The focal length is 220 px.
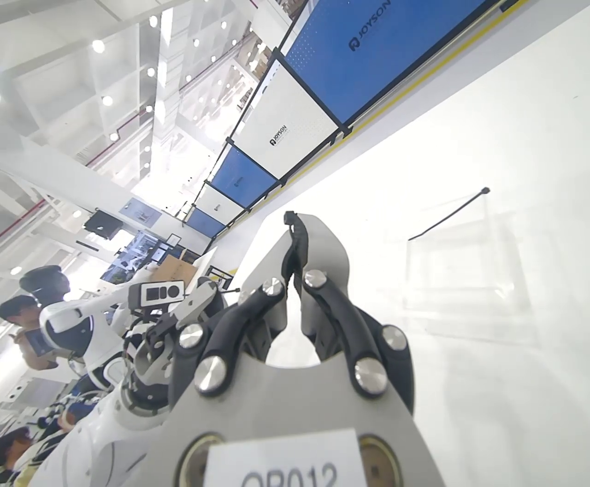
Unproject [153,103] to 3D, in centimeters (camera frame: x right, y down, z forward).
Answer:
(-366.4, -327.1, 517.5)

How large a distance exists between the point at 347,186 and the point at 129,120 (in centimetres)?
676.6

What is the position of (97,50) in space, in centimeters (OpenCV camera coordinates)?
(-374.2, -338.8, 376.7)

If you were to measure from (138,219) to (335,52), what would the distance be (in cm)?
466.8

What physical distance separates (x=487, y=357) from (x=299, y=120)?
8.594 ft

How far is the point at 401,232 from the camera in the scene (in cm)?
28.1

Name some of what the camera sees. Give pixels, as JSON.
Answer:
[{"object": "clear box", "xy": [469, 286]}]

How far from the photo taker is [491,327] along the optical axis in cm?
16.2

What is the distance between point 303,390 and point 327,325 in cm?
2.5

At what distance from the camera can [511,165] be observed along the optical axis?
218 mm

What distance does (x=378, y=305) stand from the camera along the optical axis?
247 millimetres

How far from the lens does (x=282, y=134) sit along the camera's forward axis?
256.6cm

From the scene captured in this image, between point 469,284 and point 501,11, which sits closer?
point 469,284

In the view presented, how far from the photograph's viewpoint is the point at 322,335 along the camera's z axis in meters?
0.08

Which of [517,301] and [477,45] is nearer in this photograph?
[517,301]

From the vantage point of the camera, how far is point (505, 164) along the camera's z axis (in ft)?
0.73

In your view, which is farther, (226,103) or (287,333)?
(226,103)

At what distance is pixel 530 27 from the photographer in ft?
3.67
